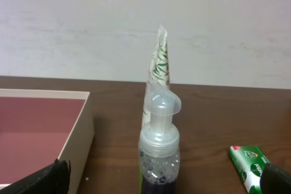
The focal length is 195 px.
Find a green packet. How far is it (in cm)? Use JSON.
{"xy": [249, 167], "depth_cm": 30.1}
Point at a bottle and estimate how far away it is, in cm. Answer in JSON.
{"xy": [159, 161], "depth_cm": 18.7}
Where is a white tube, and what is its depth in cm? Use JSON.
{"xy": [159, 59], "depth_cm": 25.2}
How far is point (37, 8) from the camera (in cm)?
48.4
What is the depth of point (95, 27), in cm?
51.9
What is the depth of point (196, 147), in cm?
37.5
